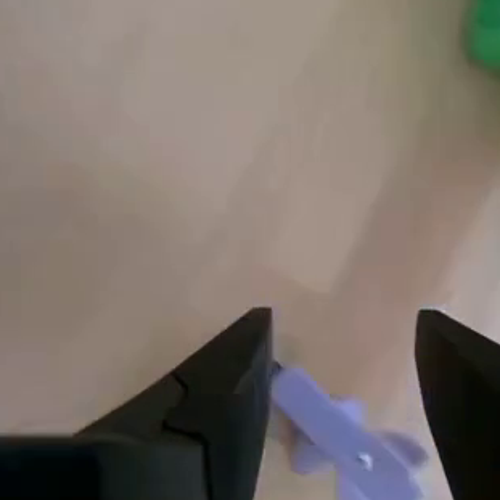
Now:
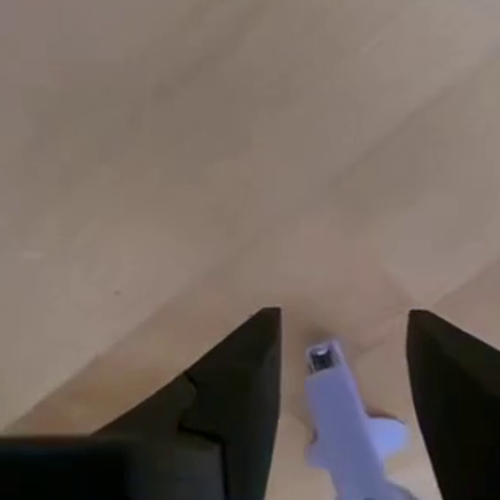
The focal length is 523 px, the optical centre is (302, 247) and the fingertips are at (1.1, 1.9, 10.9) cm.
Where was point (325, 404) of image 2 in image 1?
[292, 403]
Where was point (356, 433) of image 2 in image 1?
[329, 410]
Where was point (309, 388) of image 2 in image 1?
[279, 389]
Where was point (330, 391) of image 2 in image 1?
[298, 391]
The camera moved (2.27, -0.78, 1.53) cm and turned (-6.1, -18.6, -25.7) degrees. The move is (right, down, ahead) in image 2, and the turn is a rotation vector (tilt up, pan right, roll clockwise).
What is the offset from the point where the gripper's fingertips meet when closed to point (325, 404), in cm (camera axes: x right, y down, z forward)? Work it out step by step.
Same point in image 1: (292, 403)
Lens distortion: small
With the camera's turn undone = (292, 403) rotated by (6.1, 18.6, 25.7) degrees = (403, 367)
Disparity in x = 403 - 325 = 78 px
Pixels from centre = 403 - 302 = 101 px
Depth = (focal length × move right - pixels from centre × move ahead) / disparity = (523 × 2.27 - 101 × 1.53) / 78 = (1187.21 - 154.53) / 78 = 1032.68 / 78 = 13.2 cm
Right of the camera = (x - centre x) × depth / focal length = (325 - 302) × 13.2 / 523 = 0.6 cm
Down from the camera = (y - centre y) × depth / focal length = (404 - 247) × 13.2 / 523 = 4.0 cm
From the fingertips = (right, down, depth) - fingertips = (0.6, 4.0, 13.2) - (1.1, 1.9, 10.9) = (-0.5, 2.1, 2.3) cm
If I closed now, would that point be between the fingertips? no
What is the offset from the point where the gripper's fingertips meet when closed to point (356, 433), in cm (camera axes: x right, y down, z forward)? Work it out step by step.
Same point in image 1: (329, 410)
Lens distortion: small
With the camera's turn undone = (329, 410) rotated by (6.1, 18.6, 25.7) degrees = (434, 392)
Disparity in x = 434 - 356 = 78 px
Pixels from centre = 434 - 302 = 132 px
Depth = (focal length × move right - pixels from centre × move ahead) / disparity = (523 × 2.27 - 132 × 1.53) / 78 = (1187.21 - 201.96) / 78 = 985.25 / 78 = 12.6 cm
Right of the camera = (x - centre x) × depth / focal length = (356 - 302) × 12.6 / 523 = 1.3 cm
Down from the camera = (y - centre y) × depth / focal length = (433 - 247) × 12.6 / 523 = 4.5 cm
From the fingertips = (right, down, depth) - fingertips = (1.3, 4.5, 12.6) - (1.1, 1.9, 10.9) = (0.2, 2.6, 1.7) cm
If I closed now, would that point be between the fingertips? no
